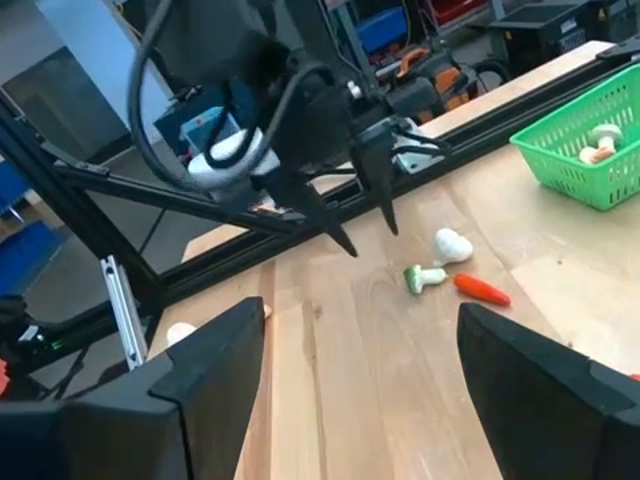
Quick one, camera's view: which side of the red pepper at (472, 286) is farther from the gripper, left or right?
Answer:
right
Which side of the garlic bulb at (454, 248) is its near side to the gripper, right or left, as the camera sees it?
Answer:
left
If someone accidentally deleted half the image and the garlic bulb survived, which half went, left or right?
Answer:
left
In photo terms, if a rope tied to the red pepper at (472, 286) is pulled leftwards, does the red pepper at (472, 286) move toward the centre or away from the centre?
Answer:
toward the centre
